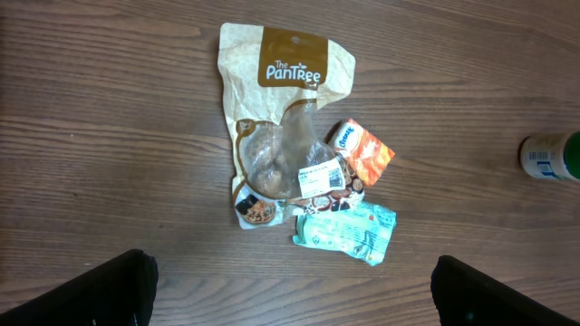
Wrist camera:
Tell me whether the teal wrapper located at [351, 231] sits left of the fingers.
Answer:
no
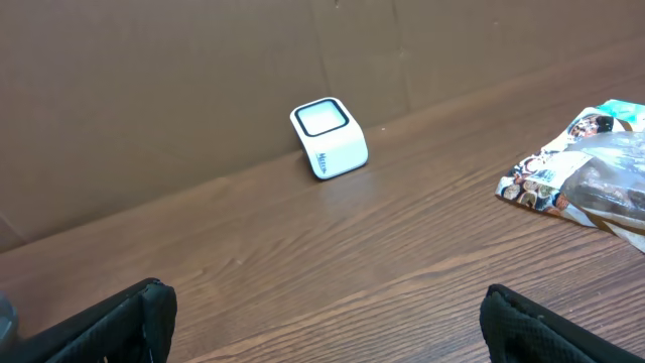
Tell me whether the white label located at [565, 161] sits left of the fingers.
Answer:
no
